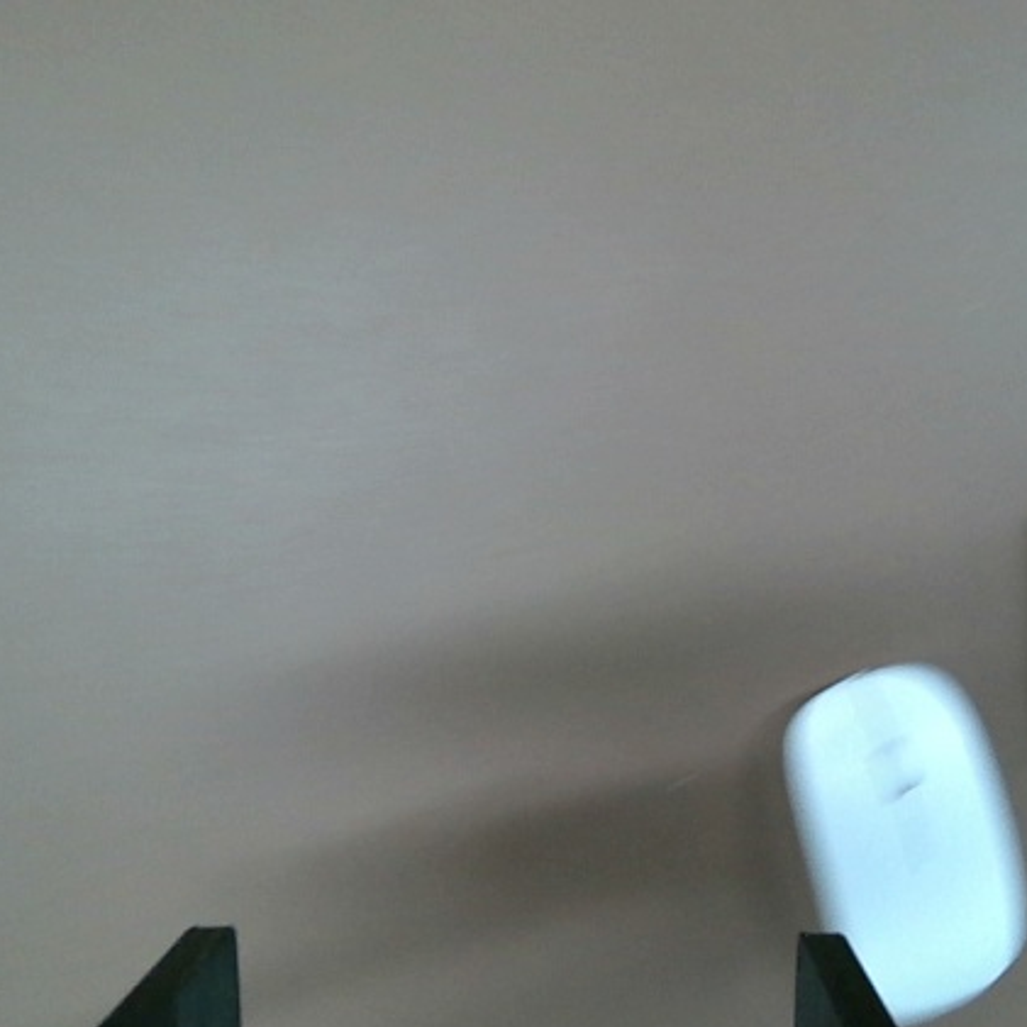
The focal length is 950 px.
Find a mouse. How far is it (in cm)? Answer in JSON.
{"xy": [903, 823], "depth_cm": 24.7}
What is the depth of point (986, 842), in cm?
25.0
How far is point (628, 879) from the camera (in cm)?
28.8
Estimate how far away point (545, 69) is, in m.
0.262
